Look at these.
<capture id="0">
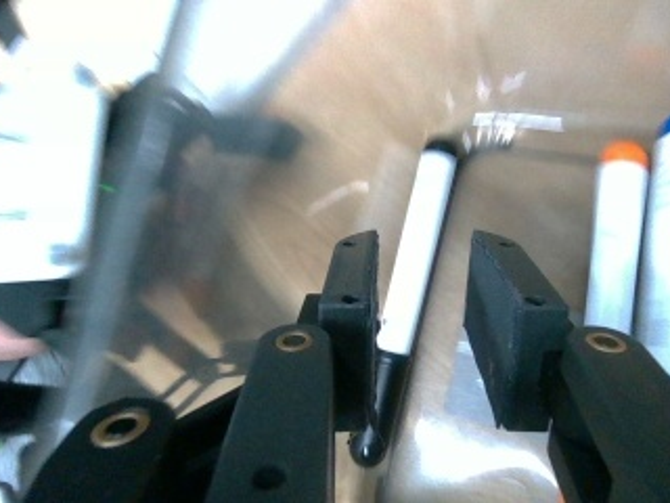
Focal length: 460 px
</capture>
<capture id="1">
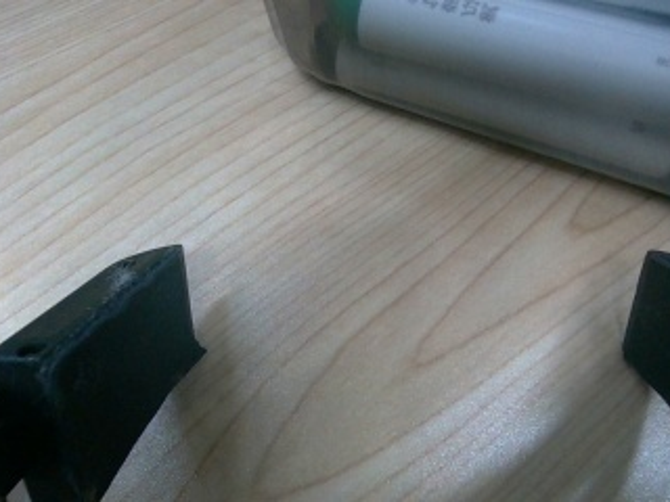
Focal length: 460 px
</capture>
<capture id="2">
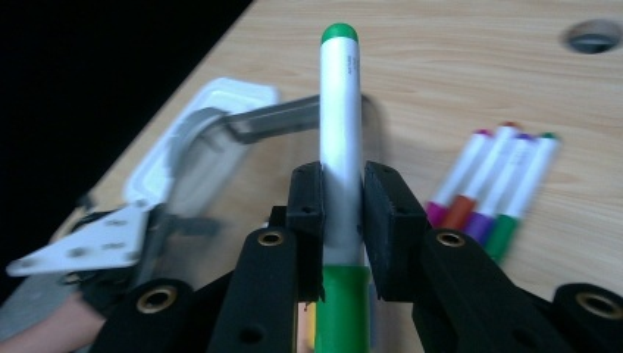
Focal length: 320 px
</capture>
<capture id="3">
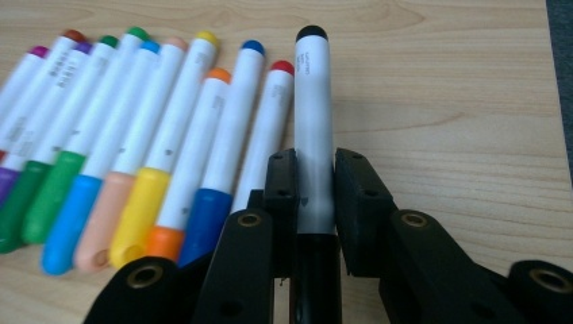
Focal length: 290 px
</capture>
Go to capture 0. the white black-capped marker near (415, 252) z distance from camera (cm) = 17.9
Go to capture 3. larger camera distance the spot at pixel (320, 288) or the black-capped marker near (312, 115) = black-capped marker near (312, 115)
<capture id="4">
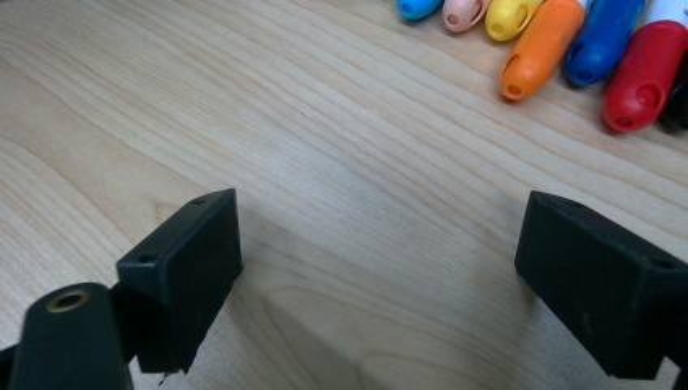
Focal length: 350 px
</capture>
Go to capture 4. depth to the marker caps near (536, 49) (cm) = 12.0
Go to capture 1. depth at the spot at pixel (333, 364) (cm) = 9.6
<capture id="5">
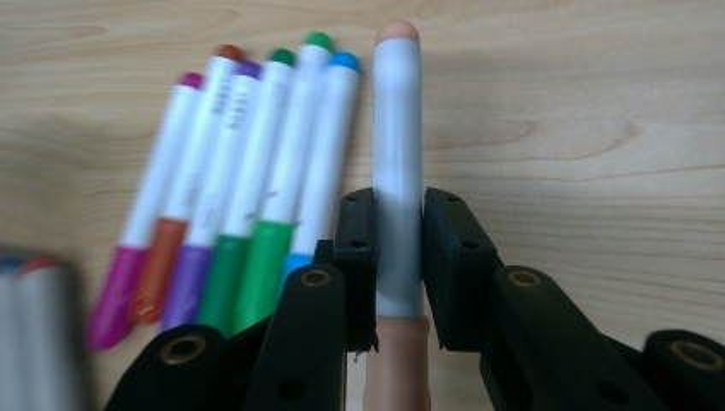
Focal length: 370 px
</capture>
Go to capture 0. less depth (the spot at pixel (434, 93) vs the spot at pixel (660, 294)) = spot at pixel (660, 294)
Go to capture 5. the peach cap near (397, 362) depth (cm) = 8.8
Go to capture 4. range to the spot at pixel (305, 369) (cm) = 8.9
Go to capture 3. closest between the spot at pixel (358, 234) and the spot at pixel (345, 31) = spot at pixel (358, 234)
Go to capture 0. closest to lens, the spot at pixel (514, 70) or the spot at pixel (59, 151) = spot at pixel (59, 151)
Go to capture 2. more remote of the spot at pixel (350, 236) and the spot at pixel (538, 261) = spot at pixel (538, 261)
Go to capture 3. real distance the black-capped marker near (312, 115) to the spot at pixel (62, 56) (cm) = 17.7
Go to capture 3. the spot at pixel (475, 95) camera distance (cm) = 14.6
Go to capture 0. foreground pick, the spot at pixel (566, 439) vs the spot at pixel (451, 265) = spot at pixel (566, 439)
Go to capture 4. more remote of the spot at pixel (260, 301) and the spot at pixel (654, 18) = spot at pixel (654, 18)
